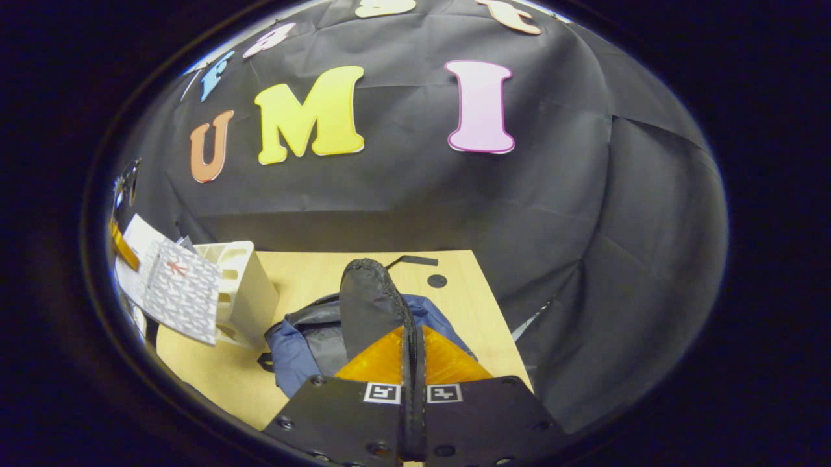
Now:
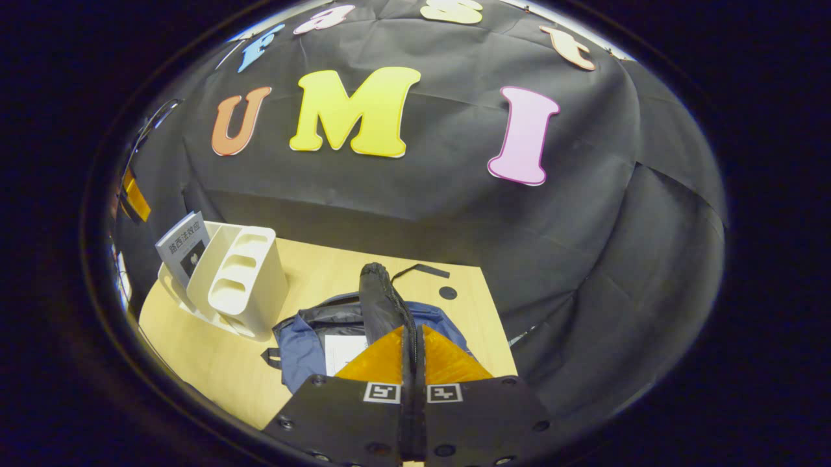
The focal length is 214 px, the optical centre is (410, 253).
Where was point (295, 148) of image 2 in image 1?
[264, 163]
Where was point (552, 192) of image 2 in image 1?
[528, 159]
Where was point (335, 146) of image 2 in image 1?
[298, 153]
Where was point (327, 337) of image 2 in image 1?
[312, 339]
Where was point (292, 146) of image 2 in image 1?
[261, 161]
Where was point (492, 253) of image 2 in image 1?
[480, 232]
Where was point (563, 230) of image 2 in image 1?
[551, 197]
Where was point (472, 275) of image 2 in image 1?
[463, 260]
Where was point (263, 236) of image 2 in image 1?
[243, 249]
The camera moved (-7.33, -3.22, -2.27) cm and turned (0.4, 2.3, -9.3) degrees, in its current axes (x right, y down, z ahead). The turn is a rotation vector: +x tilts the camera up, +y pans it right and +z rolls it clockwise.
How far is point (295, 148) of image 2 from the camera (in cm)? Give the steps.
In image 1: (264, 163)
Lens distortion: too large to triangulate
Estimated depth ≈ 50.2 cm
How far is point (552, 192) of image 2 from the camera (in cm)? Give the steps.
In image 1: (528, 159)
Lens distortion: too large to triangulate
Estimated depth ≈ 50.4 cm
